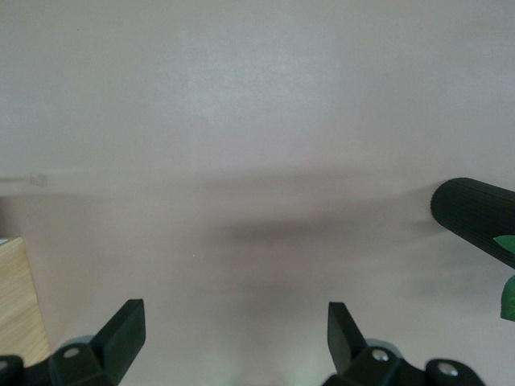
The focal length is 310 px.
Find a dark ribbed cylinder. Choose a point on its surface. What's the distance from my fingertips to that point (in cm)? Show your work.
Where the fingertips would meet: at (239, 307), depth ≈ 16.4 cm
Dark ribbed cylinder: at (476, 209), depth ≈ 43.5 cm
Ahead = object depth − fingertip depth = 43.5 − 16.4 = 27.1 cm
Right of the fingertips ≈ 31.7 cm
Down from the fingertips ≈ -3.8 cm
Total distance = √(ahead² + right² + down²) = √(27.1² + 31.7² + (-3.8)²) = 41.9 cm
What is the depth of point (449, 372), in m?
0.093
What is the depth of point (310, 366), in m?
0.628
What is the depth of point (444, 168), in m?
0.535
